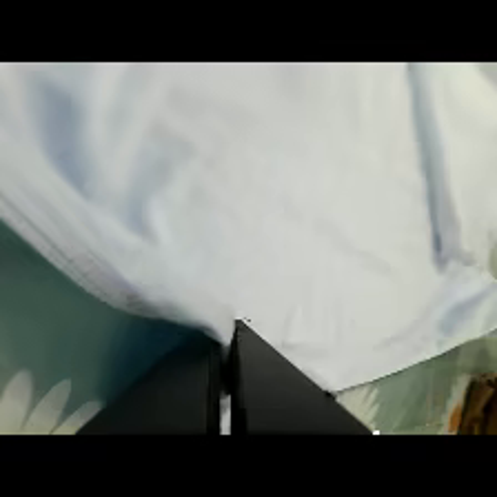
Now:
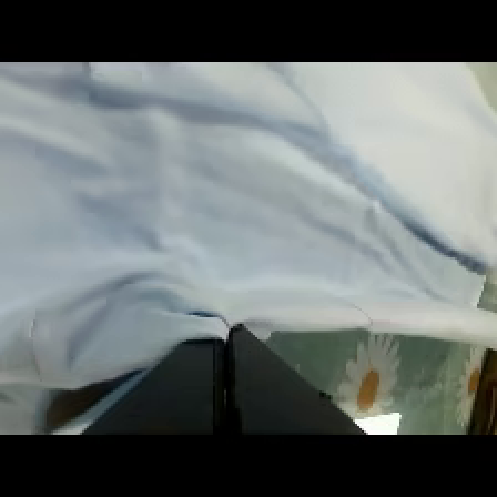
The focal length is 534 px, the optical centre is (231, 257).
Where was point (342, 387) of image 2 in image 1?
hidden
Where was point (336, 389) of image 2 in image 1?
hidden
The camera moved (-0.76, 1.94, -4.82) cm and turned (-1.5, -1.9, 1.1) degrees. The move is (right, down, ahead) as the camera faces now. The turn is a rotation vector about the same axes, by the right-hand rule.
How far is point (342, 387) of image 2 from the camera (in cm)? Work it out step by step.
In image 1: hidden, so can't triangulate
Depth by eye: about 46.0 cm
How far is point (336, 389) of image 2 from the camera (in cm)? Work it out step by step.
In image 1: hidden, so can't triangulate
Depth by eye: about 45.2 cm
